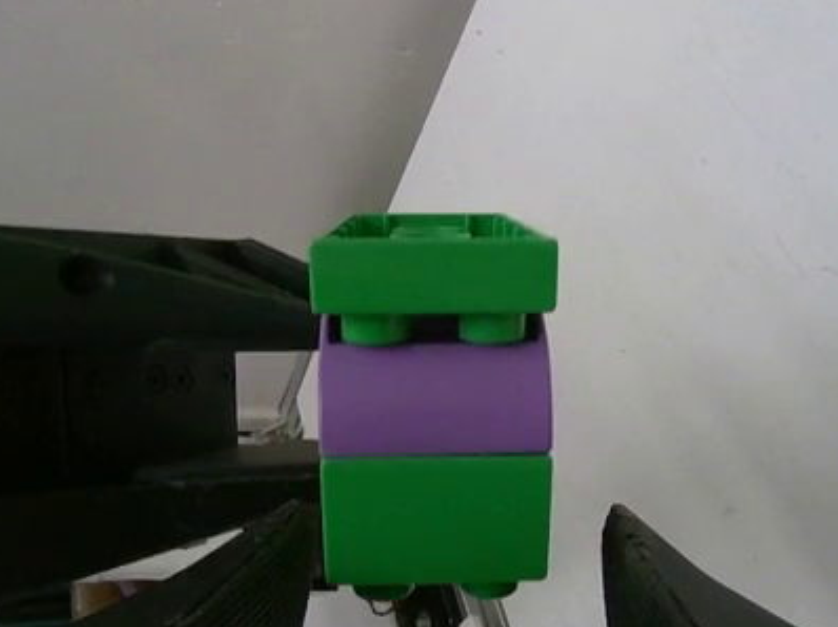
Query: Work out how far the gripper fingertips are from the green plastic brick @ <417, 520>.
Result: Around 1.4 inches to the green plastic brick @ <417, 520>.
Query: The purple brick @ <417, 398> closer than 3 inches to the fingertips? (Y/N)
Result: Y.
